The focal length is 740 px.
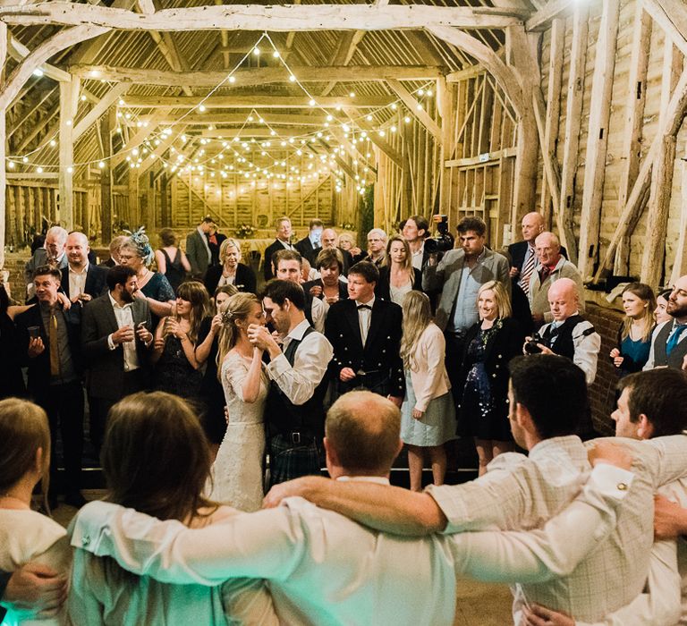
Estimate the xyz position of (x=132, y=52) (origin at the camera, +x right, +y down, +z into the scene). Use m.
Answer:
(-4.09, -5.06, 14.29)

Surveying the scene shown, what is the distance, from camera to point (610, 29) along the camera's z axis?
6.96 meters

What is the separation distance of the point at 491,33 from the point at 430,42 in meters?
2.79

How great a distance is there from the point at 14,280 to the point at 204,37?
328 inches

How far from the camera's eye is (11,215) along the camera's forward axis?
45.8ft

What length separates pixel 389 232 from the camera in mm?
18188

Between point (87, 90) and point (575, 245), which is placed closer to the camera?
point (575, 245)

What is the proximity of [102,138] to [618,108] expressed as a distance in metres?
11.6

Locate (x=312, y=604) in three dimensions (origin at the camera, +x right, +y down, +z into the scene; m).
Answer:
(-0.07, 0.64, 1.60)

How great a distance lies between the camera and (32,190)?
15000 millimetres

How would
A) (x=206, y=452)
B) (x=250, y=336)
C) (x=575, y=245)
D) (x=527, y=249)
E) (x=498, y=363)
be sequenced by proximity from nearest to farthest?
(x=206, y=452)
(x=250, y=336)
(x=498, y=363)
(x=527, y=249)
(x=575, y=245)

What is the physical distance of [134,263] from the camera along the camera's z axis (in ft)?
16.5

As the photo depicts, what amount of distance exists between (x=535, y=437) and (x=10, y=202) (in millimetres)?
14116

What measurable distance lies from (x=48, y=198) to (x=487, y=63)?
10693 millimetres

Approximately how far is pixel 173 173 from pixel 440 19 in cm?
2060

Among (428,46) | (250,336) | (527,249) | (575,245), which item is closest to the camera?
(250,336)

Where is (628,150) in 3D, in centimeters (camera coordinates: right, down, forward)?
(252, -143, 650)

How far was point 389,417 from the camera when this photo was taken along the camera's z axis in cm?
173

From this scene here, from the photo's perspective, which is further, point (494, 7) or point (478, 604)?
point (494, 7)

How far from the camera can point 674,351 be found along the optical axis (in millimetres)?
3863

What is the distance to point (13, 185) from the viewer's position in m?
14.1

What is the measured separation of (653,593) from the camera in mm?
1787

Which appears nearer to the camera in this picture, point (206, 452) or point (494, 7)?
point (206, 452)
